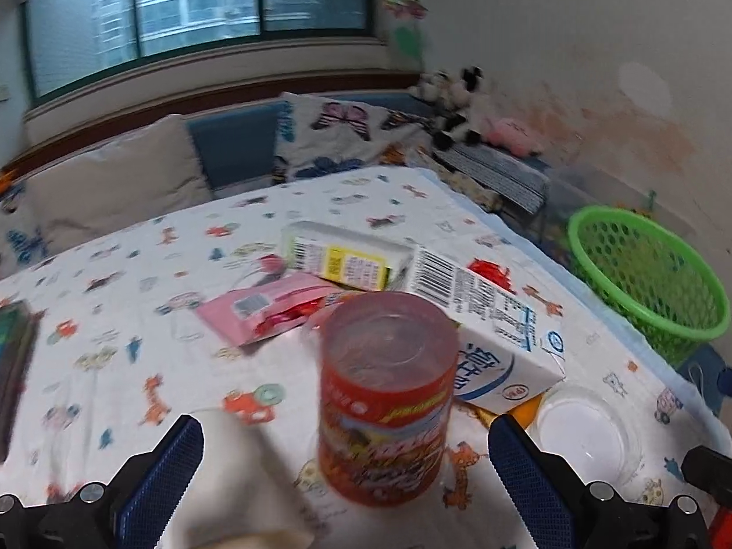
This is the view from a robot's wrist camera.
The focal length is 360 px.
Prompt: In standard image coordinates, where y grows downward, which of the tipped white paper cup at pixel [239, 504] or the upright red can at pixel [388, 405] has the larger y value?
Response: the tipped white paper cup

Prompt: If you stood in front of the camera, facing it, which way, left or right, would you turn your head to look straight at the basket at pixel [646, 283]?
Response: left

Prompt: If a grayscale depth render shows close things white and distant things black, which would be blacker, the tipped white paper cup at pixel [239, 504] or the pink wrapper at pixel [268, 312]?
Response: the pink wrapper

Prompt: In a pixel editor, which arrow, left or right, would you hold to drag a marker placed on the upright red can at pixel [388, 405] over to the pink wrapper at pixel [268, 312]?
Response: left

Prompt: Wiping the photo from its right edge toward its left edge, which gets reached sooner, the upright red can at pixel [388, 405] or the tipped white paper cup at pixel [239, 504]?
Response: the upright red can

